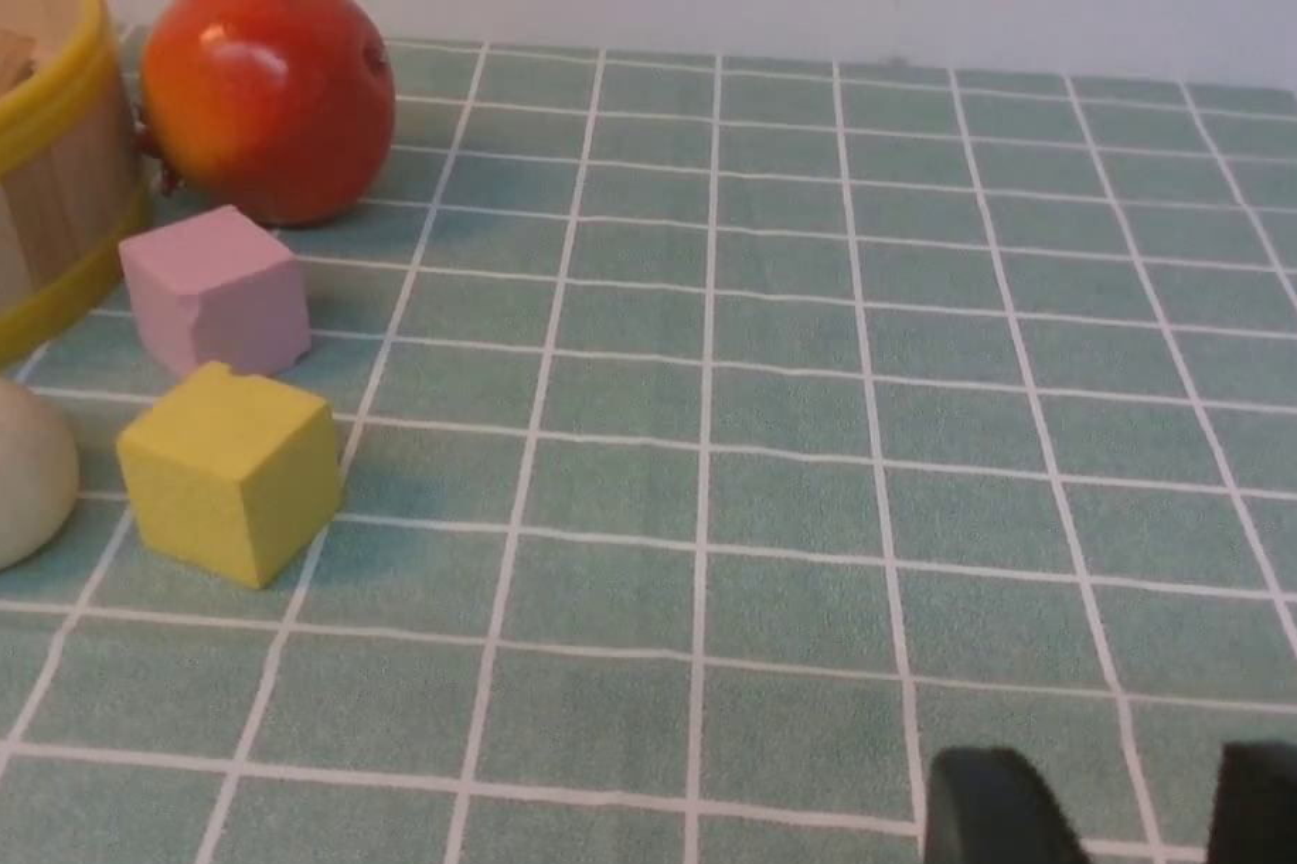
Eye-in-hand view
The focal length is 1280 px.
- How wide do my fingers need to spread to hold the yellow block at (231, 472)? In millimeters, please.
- 54 mm.
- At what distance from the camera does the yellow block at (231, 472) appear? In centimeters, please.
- 28.6 cm.
